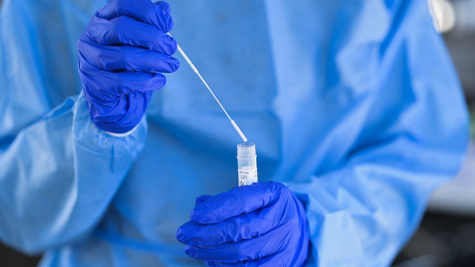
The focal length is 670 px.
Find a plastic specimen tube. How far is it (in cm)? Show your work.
Location: (247, 164)
Endpoints: (246, 142), (247, 185)
Span in pixels = sqrt((247 - 246)^2 + (185 - 142)^2) = 43 px
Real span: about 3.5 cm
Depth = focal length * real span / span in pixels = 670 * 3.5 / 43 = 54.5 cm
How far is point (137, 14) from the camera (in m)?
0.510
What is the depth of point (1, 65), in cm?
63.0
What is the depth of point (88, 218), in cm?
60.6
